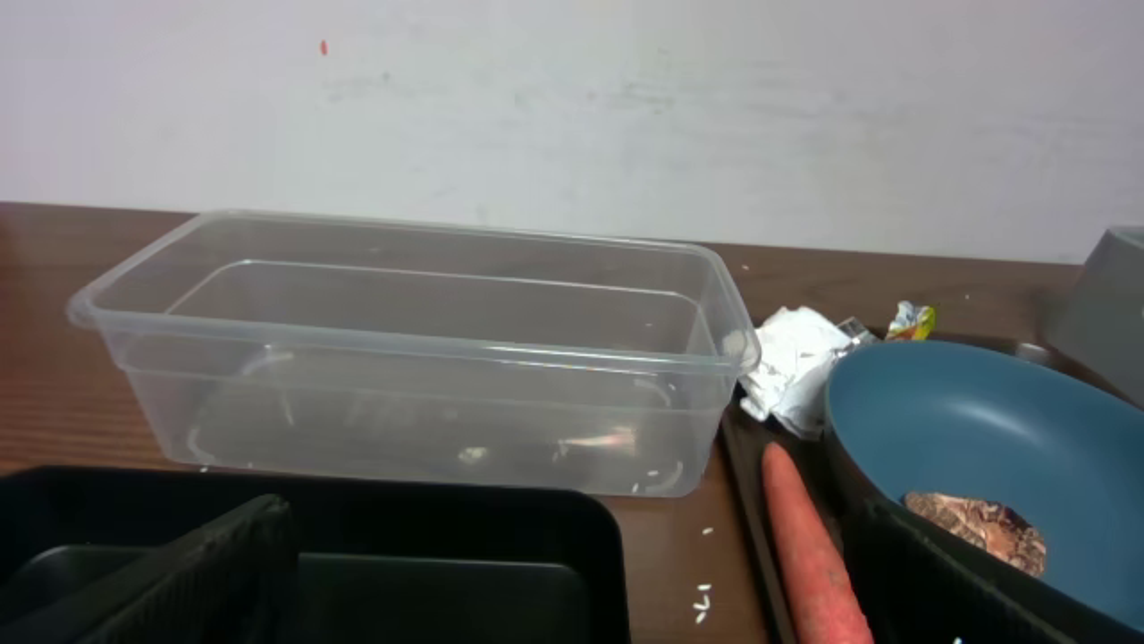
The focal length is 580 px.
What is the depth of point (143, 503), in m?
0.251
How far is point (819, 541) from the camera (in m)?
0.266
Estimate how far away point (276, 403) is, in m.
0.277
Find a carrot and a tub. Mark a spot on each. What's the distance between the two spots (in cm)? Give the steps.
Carrot: at (814, 555), depth ≈ 25.8 cm
Tub: at (429, 358), depth ≈ 25.5 cm
Gap in the image plane ≈ 19.2 cm
Depth gap = 25.8 - 25.5 = 0.3 cm
Straight-line distance = √(gap in the image plane² + depth gap²) = √(19.2² + 0.3²) = 19.2 cm
